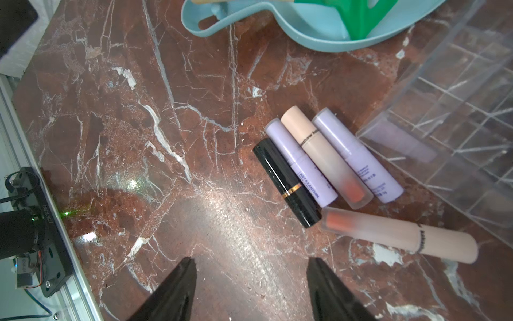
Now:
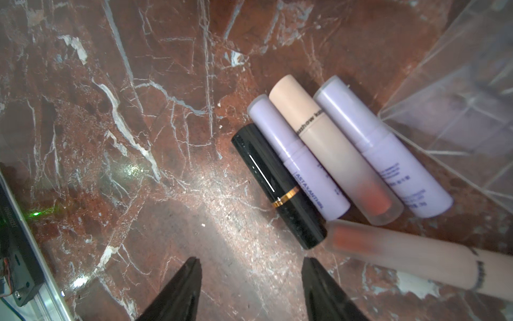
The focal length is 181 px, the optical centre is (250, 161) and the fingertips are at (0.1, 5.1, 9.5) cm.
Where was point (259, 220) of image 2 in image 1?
[271, 211]
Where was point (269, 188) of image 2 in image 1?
[280, 184]
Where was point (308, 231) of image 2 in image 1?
[308, 214]
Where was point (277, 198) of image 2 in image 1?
[286, 191]
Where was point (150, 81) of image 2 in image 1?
[188, 104]
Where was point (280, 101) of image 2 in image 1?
[288, 123]
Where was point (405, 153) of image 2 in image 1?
[372, 159]
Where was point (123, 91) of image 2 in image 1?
[164, 111]
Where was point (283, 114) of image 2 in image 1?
[291, 131]
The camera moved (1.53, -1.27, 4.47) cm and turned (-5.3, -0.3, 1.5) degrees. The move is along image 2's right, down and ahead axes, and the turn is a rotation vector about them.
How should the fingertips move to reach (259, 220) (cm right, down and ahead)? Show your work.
Same point in image 1: (271, 211)
Lens distortion: small
Corrected for the turn = (271, 211) rotated by (5.3, 0.3, -1.5) degrees = (273, 193)
Disparity in y = 193 - 220 = -27 px
Pixels from centre = 193 - 161 = 32 px
Depth = (focal length · move down - pixels from centre · move ahead) / disparity = (181 · (-1.27) - 32 · 4.47) / (-27) = (-229.87 - 143.04) / (-27) = -372.91 / (-27) = 13.8 cm
Right of the camera ≈ 0.7 cm
Down from the camera ≈ 4.2 cm
Offset = (right, down, depth) - fingertips = (0.7, 4.2, 13.8) - (0.1, 5.1, 9.5) = (0.6, -0.9, 4.3) cm
If I closed now, would that point be between the fingertips? no
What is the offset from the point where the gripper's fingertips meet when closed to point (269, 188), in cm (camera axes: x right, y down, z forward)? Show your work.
Same point in image 1: (280, 184)
Lens distortion: small
Corrected for the turn = (280, 184) rotated by (5.3, 0.3, -1.5) degrees = (281, 166)
Disparity in y = 166 - 188 = -22 px
Pixels from centre = 166 - 161 = 5 px
Depth = (focal length · move down - pixels from centre · move ahead) / disparity = (181 · (-1.27) - 5 · 4.47) / (-22) = (-229.87 - 22.35) / (-22) = -252.22 / (-22) = 11.5 cm
Right of the camera = (x - centre x) · depth / focal length = (269 - 250) · 11.5 / 181 = 1.2 cm
Down from the camera = (y - centre y) · depth / focal length = (188 - 161) · 11.5 / 181 = 1.7 cm
Offset = (right, down, depth) - fingertips = (1.2, 1.7, 11.5) - (0.1, 5.1, 9.5) = (1.1, -3.4, 2.0) cm
If I closed now, would that point be between the fingertips? no
